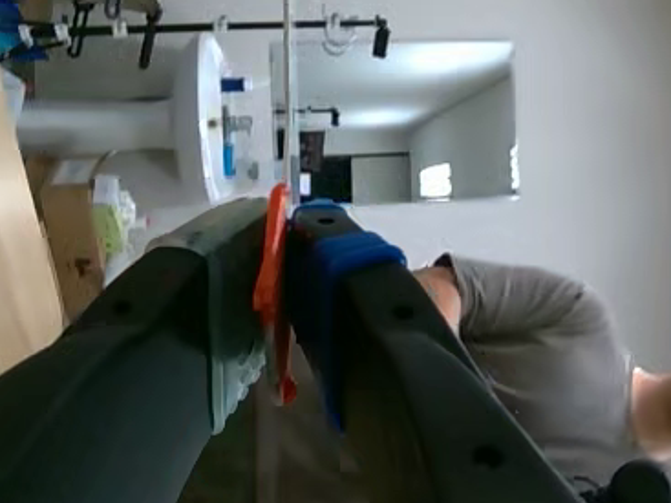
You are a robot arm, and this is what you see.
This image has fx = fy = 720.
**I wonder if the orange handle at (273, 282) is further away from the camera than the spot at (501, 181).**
no

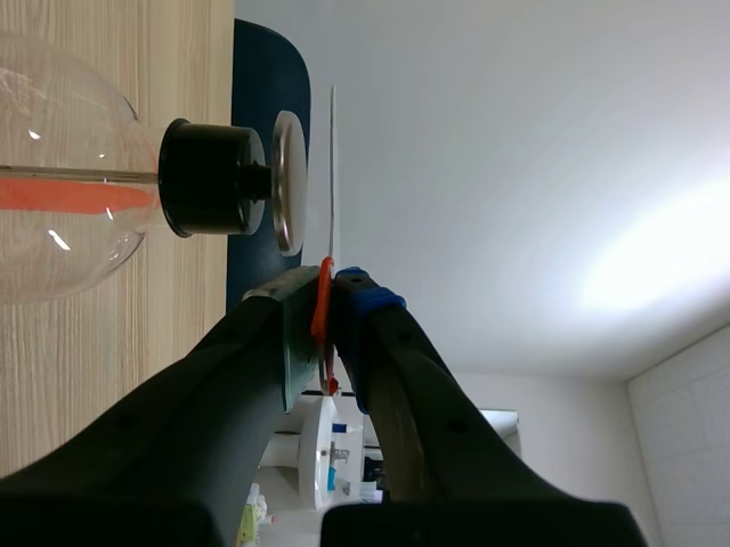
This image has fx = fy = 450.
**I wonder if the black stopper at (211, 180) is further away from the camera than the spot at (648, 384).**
no

